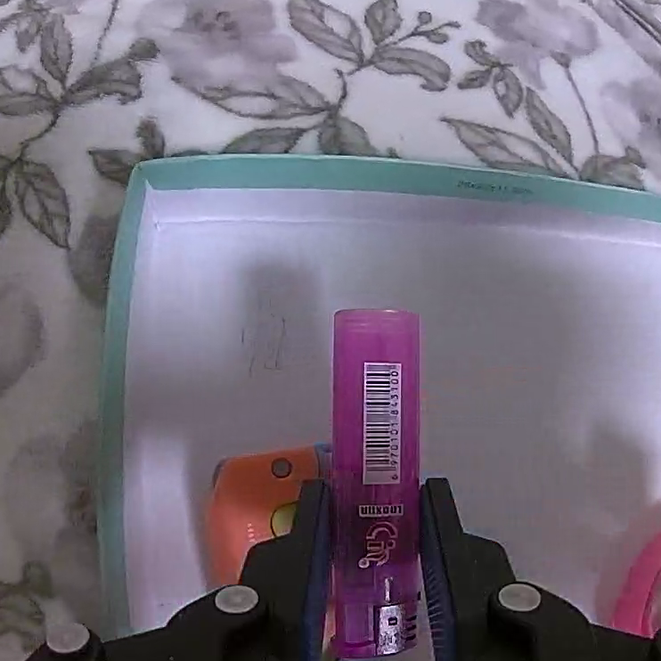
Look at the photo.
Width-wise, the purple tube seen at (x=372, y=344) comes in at 1.9 cm.
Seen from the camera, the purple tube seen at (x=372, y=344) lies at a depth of 11.7 cm.
